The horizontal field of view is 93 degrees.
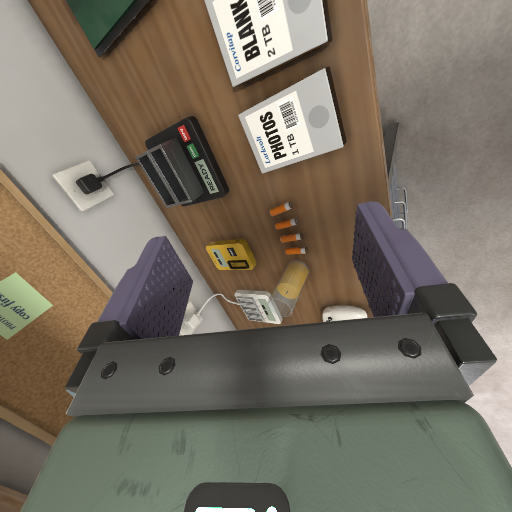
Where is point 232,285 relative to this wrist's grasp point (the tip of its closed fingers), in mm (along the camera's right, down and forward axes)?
(-77, 96, 618)

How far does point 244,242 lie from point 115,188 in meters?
0.34

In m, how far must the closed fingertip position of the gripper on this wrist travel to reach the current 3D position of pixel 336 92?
0.32

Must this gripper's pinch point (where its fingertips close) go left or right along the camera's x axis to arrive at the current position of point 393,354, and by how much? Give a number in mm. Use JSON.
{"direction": "right", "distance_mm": 28}

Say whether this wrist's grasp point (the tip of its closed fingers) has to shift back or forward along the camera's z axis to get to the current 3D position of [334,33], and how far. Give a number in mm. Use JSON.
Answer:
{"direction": "forward", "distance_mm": 170}

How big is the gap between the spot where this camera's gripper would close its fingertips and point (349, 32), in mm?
333

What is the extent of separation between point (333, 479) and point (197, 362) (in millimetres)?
38

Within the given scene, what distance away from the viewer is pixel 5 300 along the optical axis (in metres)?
0.42

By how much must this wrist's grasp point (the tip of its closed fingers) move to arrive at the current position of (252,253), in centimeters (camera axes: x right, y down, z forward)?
(-1.3, -0.2, 48.7)

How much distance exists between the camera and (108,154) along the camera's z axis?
1.878ft

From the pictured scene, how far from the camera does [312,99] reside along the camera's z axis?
0.33 meters

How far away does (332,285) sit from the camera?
0.56 metres

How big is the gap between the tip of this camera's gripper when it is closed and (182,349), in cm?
7.4

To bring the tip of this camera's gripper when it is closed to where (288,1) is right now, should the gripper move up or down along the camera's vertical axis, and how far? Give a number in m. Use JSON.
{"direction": "up", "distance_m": 0.294}

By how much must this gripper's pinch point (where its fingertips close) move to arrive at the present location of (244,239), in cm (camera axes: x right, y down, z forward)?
(-3.2, -3.7, 46.8)

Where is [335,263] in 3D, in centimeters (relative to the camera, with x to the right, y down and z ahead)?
(17.1, 1.6, 52.0)

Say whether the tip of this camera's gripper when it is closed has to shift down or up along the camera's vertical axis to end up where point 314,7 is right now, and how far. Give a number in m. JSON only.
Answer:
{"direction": "up", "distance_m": 0.280}

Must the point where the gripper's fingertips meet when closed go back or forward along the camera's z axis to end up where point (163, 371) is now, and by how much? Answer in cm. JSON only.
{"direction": "back", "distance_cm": 6.7}

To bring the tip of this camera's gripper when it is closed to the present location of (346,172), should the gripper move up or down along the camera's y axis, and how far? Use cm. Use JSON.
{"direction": "up", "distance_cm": 13.3}

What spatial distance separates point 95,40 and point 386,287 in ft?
2.01
